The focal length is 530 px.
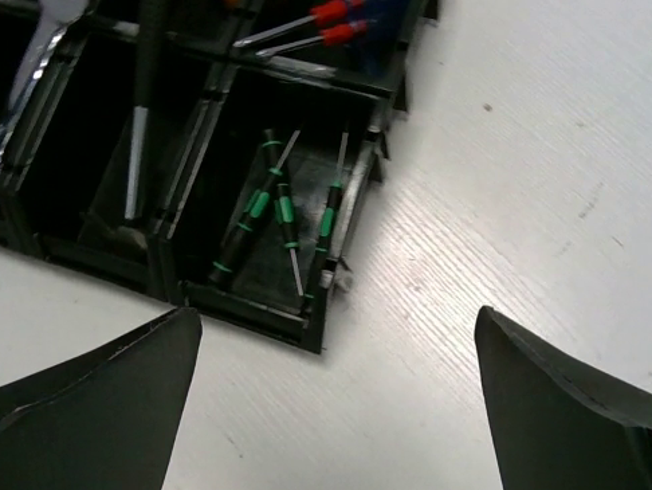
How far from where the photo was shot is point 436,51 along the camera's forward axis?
1.439 ft

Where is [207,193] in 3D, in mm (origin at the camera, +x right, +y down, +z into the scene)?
(-84, -36, 381)

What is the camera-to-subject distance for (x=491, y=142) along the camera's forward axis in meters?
0.41

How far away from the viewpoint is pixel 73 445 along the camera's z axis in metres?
0.09

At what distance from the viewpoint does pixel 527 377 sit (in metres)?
0.10

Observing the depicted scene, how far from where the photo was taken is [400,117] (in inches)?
16.92

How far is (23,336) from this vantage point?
0.44 m

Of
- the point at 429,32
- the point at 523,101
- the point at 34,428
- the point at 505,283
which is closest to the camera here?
the point at 34,428

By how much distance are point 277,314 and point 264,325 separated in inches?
0.71

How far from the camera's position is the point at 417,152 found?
1.379ft

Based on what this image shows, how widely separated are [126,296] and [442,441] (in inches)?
10.65

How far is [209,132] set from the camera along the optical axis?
36.5 cm

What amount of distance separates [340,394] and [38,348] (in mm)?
249

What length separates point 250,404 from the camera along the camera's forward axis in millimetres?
394

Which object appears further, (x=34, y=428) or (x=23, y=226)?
(x=23, y=226)

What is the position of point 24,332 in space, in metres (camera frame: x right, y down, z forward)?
(-0.245, 0.071, 0.439)

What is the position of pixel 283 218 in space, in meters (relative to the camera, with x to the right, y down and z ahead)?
(-0.032, -0.020, 0.409)

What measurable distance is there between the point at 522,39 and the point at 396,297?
23.8 centimetres

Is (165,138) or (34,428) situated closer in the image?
(34,428)

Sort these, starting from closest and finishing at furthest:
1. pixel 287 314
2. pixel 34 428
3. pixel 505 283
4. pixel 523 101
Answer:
pixel 34 428 → pixel 287 314 → pixel 505 283 → pixel 523 101

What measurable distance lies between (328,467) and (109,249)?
0.24m

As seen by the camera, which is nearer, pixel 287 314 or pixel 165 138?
pixel 287 314
